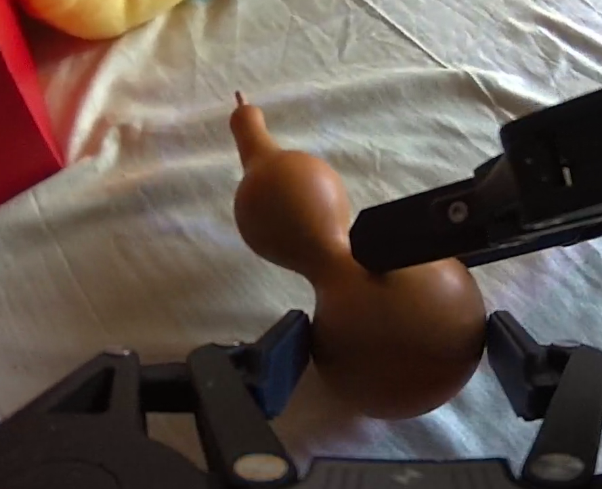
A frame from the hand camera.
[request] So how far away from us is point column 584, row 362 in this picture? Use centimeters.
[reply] Roughly 8.7 centimeters
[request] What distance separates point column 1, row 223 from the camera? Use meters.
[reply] Roughly 0.195 meters
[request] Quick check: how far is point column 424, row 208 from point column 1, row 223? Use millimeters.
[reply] Roughly 182 millimeters
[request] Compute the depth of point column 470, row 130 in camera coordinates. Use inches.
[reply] Roughly 9.1 inches
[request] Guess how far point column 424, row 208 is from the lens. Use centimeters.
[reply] Roughly 11.7 centimeters
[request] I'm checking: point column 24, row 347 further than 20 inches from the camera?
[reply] No
